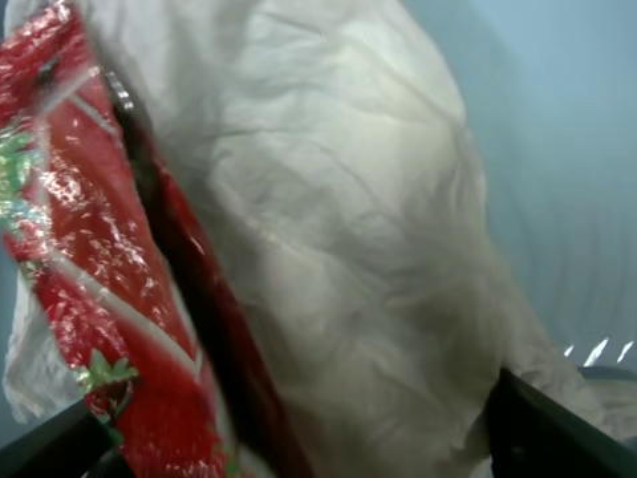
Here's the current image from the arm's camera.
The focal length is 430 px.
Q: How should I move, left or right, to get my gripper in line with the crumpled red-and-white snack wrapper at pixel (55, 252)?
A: left
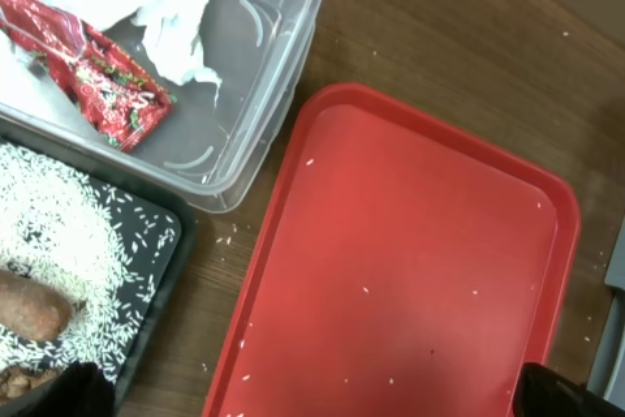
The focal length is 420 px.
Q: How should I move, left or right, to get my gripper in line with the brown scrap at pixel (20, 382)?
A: left
